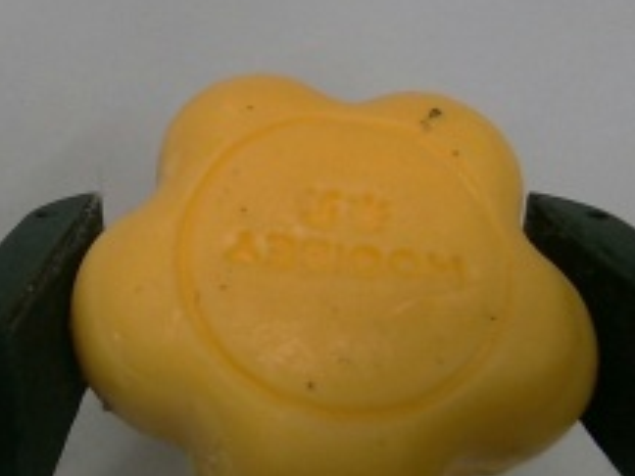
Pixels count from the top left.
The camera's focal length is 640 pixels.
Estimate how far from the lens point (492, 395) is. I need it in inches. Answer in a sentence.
Measured from the camera, point (492, 395) is 2.7 inches away.
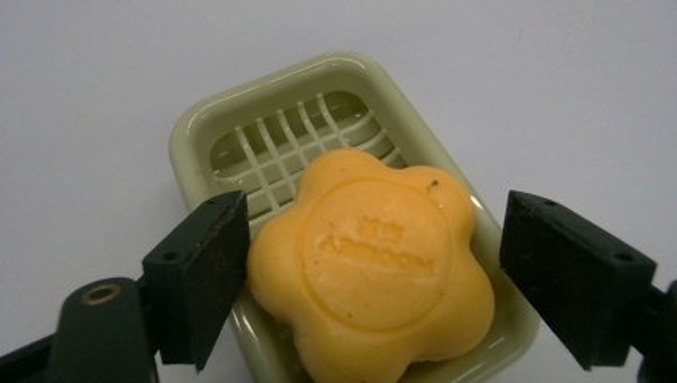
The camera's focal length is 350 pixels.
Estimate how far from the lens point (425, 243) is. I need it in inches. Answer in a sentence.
Measured from the camera, point (425, 243) is 3.3 inches away.
